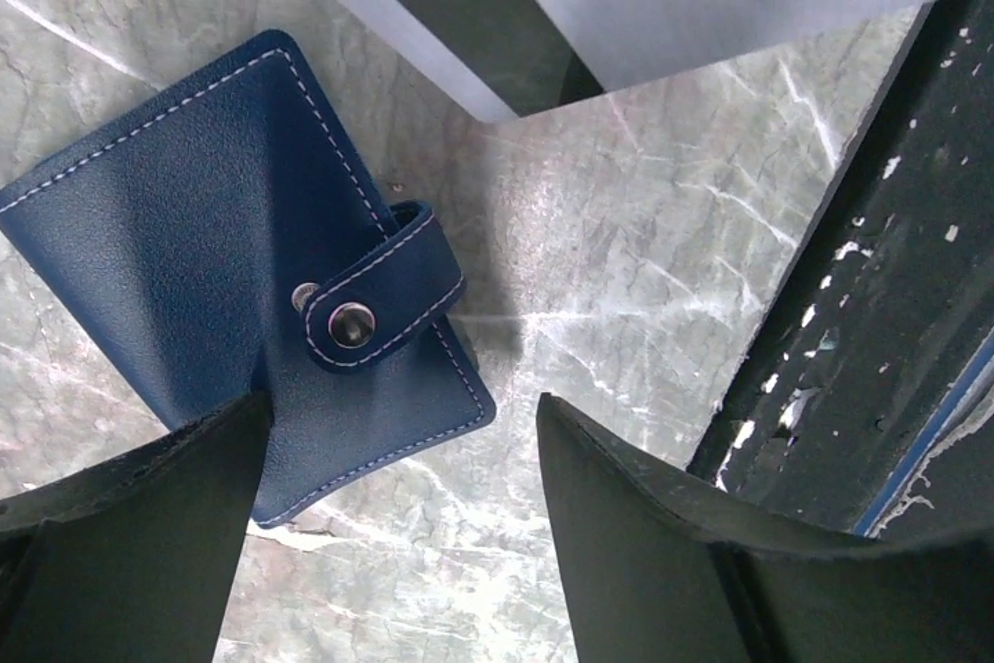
Left or right of the gripper: the navy-blue card holder seen at 213,249? Tell me briefly.
Left, judging by the image.
left or right to line up w/ the black rail seen at 862,275? Tell me briefly.
Looks like right.
What is the forward (approach-axis) distance from the jaw tips to the navy-blue card holder seen at 213,249? (in m) Tell me briefly.
About 0.015 m, forward only.
How far must the jaws travel forward to reach the level of the black rail seen at 862,275? (in m) Answer in a sentence.
The black rail seen at 862,275 is 0.036 m ahead.
